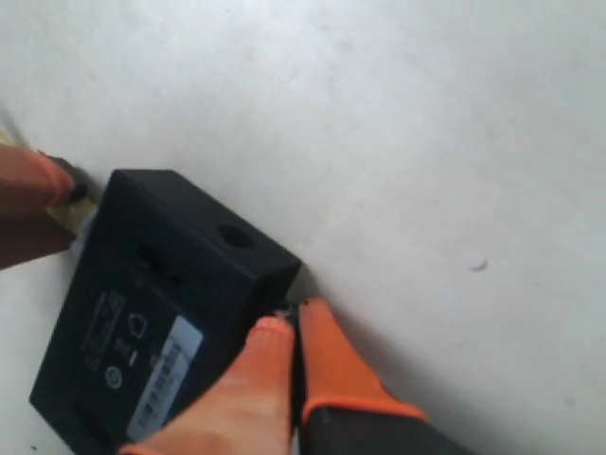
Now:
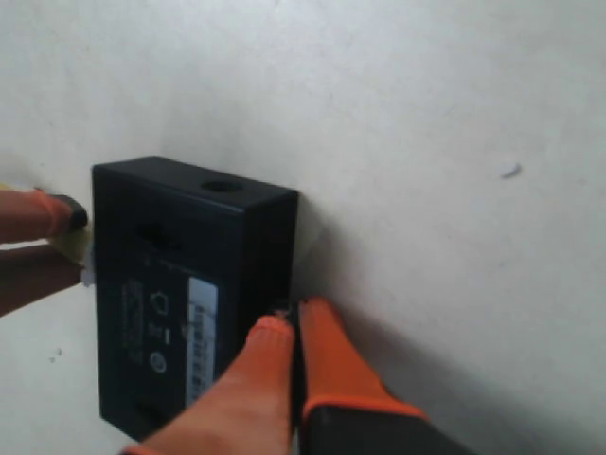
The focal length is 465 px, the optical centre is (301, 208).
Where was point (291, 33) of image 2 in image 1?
[301, 107]
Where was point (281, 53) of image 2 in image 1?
[289, 122]
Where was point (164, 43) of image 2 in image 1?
[175, 87]
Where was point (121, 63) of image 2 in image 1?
[127, 96]
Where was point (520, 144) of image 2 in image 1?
[489, 243]
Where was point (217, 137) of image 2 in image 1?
[212, 184]
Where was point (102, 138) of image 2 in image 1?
[91, 162]
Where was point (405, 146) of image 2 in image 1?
[390, 225]
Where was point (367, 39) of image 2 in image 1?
[370, 127]
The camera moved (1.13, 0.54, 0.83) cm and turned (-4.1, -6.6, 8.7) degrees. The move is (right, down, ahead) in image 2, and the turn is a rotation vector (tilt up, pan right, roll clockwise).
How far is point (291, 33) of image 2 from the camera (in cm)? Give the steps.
Same point in image 1: (301, 107)
Lens distortion: small
Without the rotation = (301, 107) rotated by (4.1, 6.6, -8.7) degrees = (337, 68)
Parallax in x = 337 - 291 = 46 px
Pixels from centre = 337 - 301 = 36 px
Depth = (focal length × move right - pixels from centre × move ahead) / parallax = (465 × 1.13 - 36 × 0.83) / 46 = (525.45 - 29.88) / 46 = 495.57 / 46 = 10.8 cm
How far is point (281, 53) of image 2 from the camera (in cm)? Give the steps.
Same point in image 1: (289, 122)
Lens distortion: small
Without the rotation = (289, 122) rotated by (4.1, 6.6, -8.7) degrees = (327, 86)
Parallax in x = 327 - 281 = 46 px
Pixels from centre = 327 - 301 = 26 px
Depth = (focal length × move right - pixels from centre × move ahead) / parallax = (465 × 1.13 - 26 × 0.83) / 46 = (525.45 - 21.58) / 46 = 503.87 / 46 = 11.0 cm
